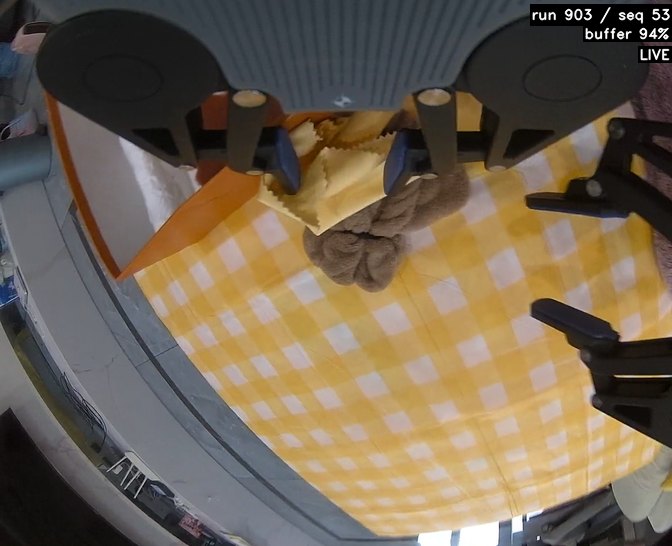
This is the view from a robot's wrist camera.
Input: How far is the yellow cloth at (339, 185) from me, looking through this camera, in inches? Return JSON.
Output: {"result_in": 6.2}
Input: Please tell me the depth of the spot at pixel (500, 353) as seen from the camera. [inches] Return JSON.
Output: {"result_in": 10.4}
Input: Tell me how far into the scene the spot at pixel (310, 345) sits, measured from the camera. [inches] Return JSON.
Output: {"result_in": 12.5}
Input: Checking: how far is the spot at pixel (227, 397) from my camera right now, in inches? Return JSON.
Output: {"result_in": 15.8}
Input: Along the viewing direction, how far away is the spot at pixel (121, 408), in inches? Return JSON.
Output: {"result_in": 42.2}
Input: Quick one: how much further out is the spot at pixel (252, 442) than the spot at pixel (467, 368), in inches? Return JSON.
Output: {"result_in": 34.4}
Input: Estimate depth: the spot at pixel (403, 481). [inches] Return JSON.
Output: {"result_in": 14.6}
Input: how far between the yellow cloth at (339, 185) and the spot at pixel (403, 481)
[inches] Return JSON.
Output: {"result_in": 16.7}
